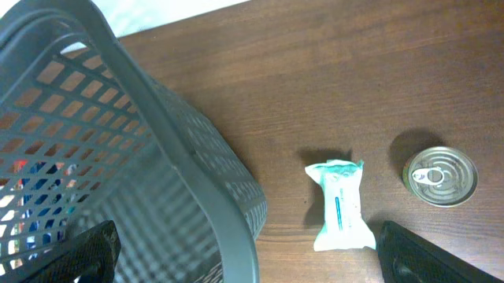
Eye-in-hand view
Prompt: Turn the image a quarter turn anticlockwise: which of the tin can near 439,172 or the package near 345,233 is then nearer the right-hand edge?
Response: the package

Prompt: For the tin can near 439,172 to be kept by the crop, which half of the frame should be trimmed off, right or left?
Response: left

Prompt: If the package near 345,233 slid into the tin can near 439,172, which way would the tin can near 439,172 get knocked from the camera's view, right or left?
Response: right

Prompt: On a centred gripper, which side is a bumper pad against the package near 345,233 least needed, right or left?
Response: left

